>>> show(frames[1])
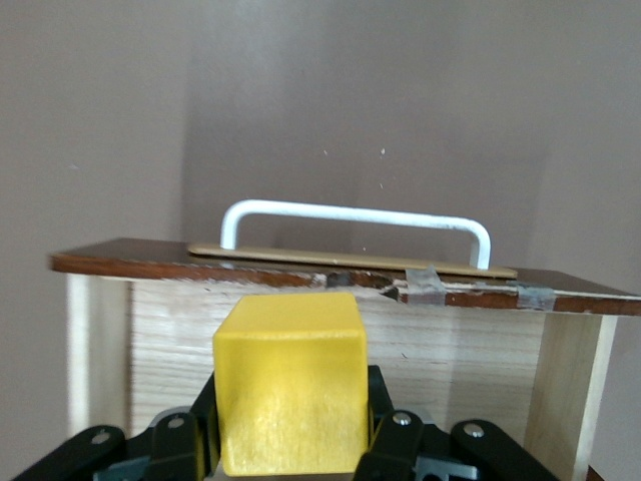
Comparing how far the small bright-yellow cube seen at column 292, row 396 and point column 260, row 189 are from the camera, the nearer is the small bright-yellow cube seen at column 292, row 396.
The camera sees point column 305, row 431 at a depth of 12.2 cm.
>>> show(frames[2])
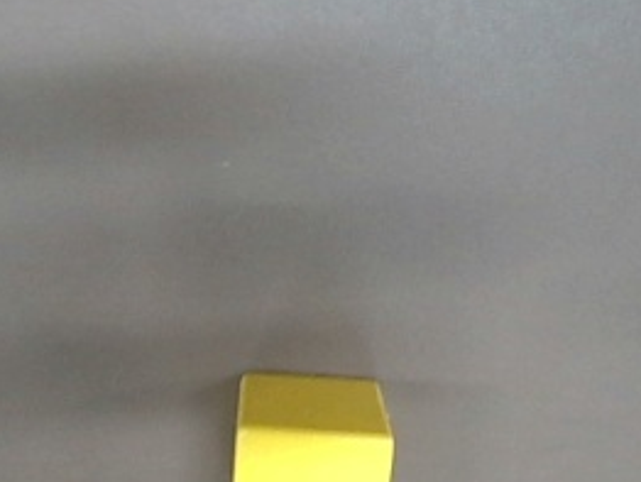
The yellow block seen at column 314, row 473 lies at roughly 29.7 cm from the camera.
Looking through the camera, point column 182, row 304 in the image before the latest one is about 26.5 cm away.
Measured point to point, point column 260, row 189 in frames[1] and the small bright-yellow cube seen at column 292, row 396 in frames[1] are 27.5 cm apart.
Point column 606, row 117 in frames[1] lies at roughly 37.8 cm from the camera.
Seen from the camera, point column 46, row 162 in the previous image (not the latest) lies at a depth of 35.7 cm.
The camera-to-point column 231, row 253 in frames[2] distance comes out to 32.8 cm.
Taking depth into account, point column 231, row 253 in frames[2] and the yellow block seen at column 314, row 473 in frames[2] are 8.1 cm apart.
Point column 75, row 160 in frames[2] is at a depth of 31.8 cm.
